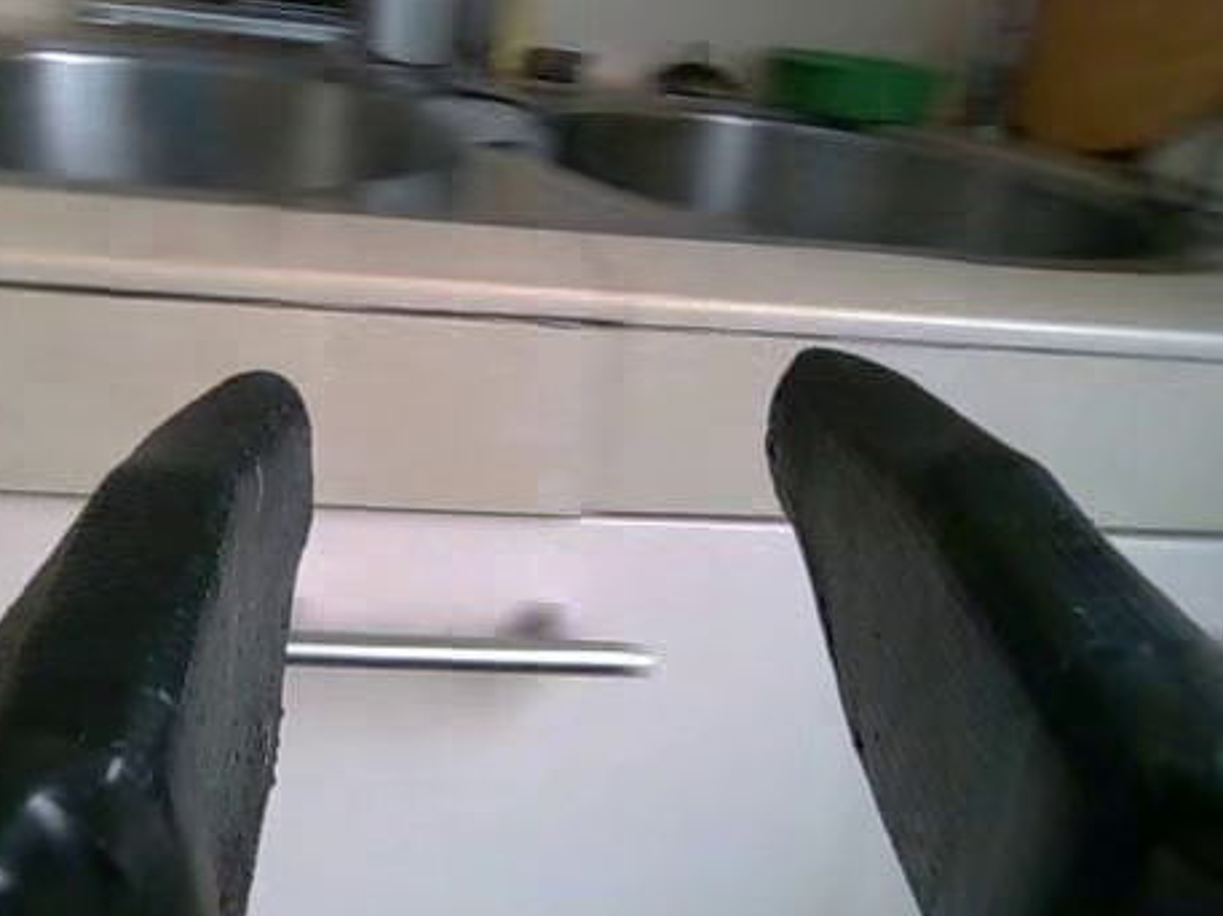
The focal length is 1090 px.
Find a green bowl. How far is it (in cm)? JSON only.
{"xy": [852, 89], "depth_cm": 82.9}
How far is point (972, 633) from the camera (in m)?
0.066
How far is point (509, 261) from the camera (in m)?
0.367
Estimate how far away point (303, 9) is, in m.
0.810
